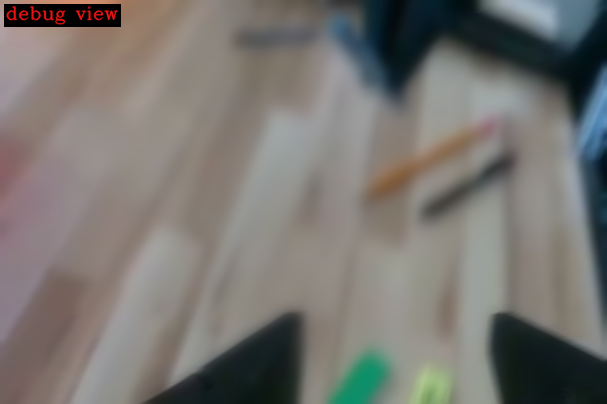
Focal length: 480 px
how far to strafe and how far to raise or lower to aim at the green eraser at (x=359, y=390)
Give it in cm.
Left: 1.3 centimeters / down: 12.9 centimeters
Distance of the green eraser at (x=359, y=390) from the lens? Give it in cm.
30.2 centimeters
